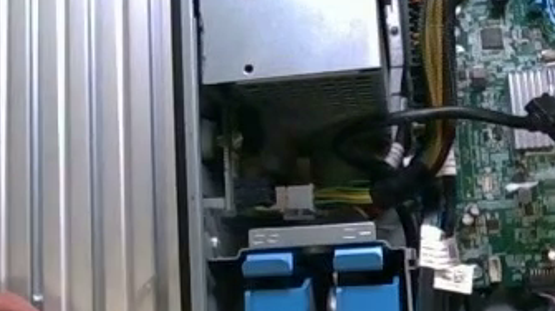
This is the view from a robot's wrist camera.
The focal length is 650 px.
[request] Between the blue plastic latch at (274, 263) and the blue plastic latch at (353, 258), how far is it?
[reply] 2.7 cm
